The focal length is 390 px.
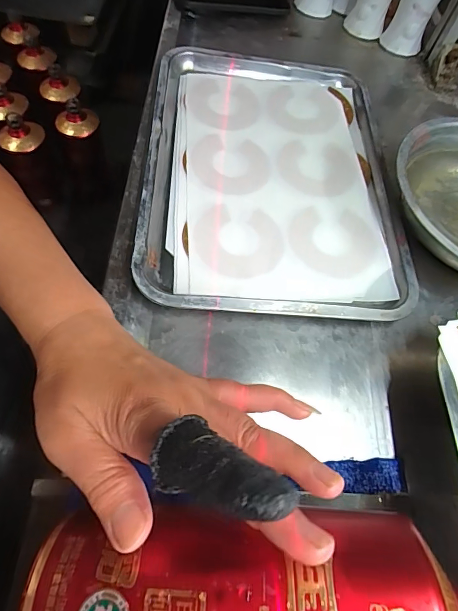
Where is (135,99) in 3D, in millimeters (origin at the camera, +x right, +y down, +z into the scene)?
(-363, -804, 1461)

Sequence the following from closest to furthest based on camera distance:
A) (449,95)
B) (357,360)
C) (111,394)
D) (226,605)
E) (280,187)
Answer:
(226,605) → (111,394) → (357,360) → (280,187) → (449,95)

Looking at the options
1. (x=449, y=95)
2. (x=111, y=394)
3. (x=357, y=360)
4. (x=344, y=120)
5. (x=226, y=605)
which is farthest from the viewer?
(x=449, y=95)

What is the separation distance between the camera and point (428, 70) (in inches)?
21.41

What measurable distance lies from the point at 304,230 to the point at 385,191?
11.8 cm

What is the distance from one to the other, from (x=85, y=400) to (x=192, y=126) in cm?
34.2

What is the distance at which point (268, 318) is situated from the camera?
0.341 m

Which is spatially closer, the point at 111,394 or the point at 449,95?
the point at 111,394

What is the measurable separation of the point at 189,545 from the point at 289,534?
5.2 centimetres

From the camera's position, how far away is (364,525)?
0.605ft

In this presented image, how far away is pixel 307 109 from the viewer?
458 mm

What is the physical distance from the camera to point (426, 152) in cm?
43.2

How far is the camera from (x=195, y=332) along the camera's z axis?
1.069ft

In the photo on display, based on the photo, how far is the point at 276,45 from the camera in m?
0.540

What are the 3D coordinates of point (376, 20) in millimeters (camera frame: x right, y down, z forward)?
(216, -418, 543)

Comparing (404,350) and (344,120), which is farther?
(344,120)

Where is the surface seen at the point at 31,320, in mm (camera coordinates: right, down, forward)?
(-114, 8, 225)

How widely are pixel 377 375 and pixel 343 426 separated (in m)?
0.056

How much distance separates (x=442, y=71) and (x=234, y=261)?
464mm

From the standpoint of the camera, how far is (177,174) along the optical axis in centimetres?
39.4

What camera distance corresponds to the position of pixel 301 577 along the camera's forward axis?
0.160 m

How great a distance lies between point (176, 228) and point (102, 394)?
0.209 m
